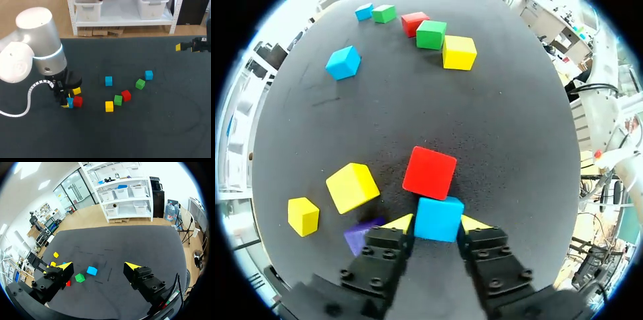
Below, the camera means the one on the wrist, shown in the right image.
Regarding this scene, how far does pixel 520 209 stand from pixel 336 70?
10.08 inches

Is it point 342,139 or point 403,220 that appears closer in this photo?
point 403,220

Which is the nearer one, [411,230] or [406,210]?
[411,230]

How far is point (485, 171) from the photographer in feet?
0.407

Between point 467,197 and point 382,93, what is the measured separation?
0.440ft

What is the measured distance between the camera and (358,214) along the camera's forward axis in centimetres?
11.5

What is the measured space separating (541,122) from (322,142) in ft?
0.845

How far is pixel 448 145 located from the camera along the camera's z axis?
0.124 m

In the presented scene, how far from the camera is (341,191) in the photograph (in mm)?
87

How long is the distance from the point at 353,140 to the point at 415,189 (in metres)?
0.084

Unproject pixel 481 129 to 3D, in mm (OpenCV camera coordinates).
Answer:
(44, -32, 127)

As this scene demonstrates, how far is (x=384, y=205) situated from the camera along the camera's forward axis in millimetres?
117

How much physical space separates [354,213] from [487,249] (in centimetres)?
11.9

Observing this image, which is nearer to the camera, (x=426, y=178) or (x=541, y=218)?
(x=426, y=178)

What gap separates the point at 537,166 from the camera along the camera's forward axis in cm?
12.8

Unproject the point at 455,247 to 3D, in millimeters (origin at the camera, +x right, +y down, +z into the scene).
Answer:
(19, 81, 117)

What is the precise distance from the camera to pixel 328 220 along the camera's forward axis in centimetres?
11.2

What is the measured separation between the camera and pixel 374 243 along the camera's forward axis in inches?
2.59

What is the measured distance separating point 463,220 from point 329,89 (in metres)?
0.207

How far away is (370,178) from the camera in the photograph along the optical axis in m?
0.114

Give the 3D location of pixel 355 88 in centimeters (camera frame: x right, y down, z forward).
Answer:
(-9.0, -8.5, 12.4)
